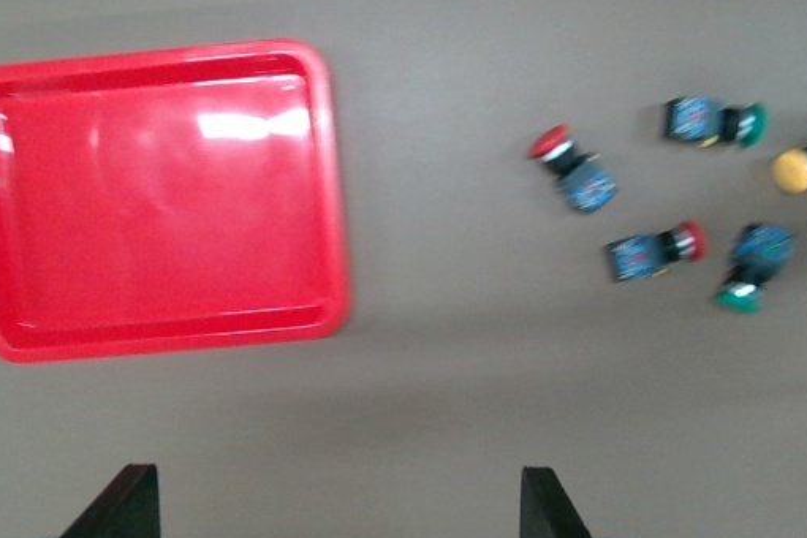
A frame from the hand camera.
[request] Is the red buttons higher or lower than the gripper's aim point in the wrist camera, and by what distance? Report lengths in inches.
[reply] up: 3.8
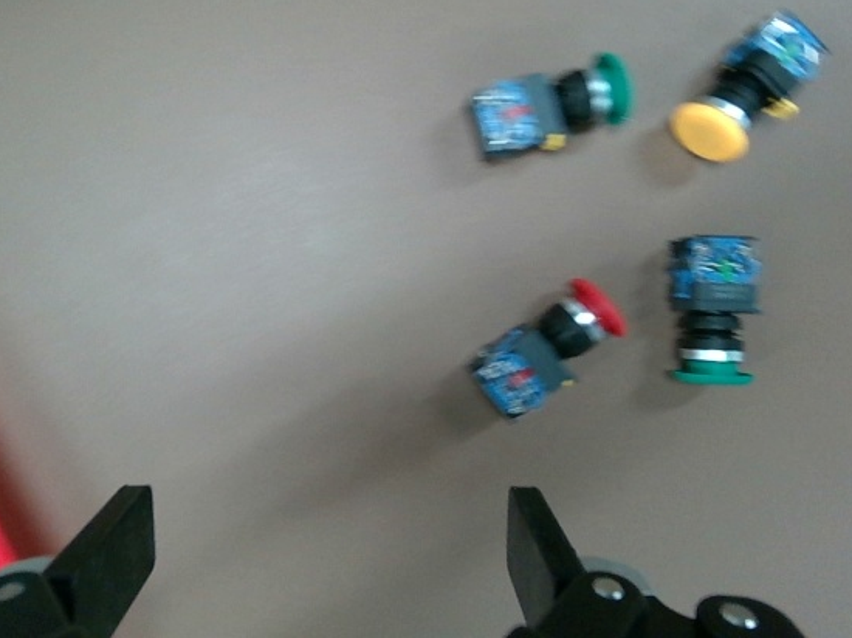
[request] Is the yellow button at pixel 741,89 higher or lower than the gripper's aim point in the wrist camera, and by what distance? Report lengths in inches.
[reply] up: 5.7
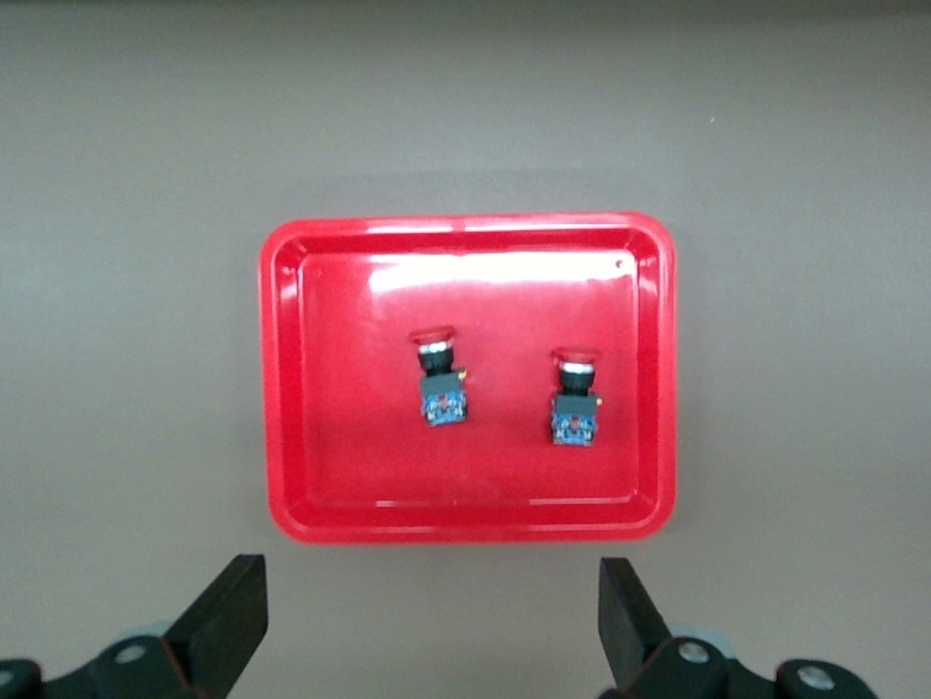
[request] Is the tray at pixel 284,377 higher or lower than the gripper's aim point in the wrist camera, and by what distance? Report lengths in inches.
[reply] up: 0.7
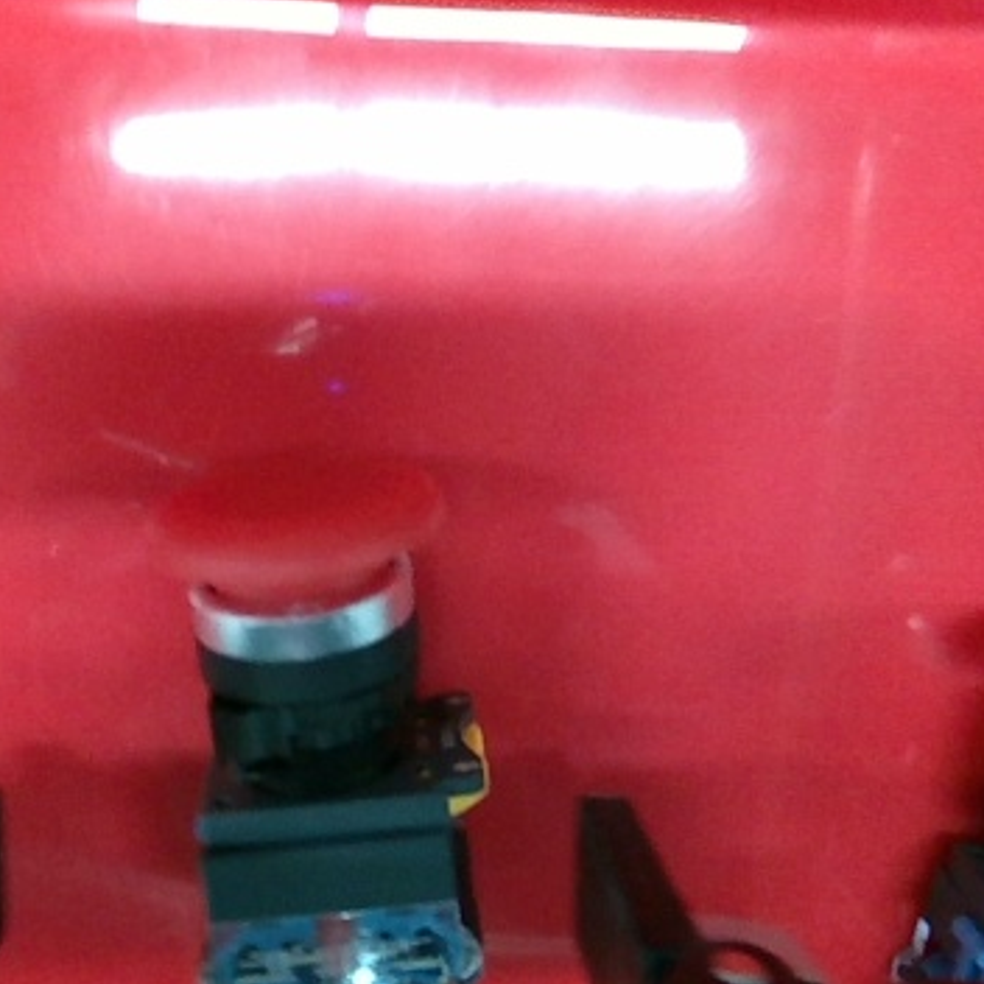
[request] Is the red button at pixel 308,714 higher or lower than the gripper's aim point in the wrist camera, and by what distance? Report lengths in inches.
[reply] up: 1.1
